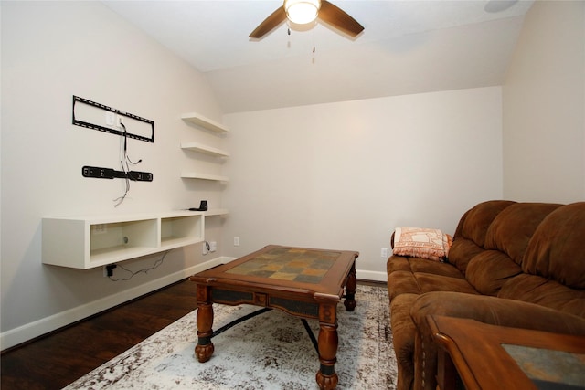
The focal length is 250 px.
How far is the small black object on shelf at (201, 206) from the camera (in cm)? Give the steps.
Edges: (188, 209), (208, 209)
True span ≈ 23.5 cm
Apparent span = 208 − 188 = 20 px
Depth = focal length × true span / apparent span = 250 × 23.5 / 20 = 293.8 cm
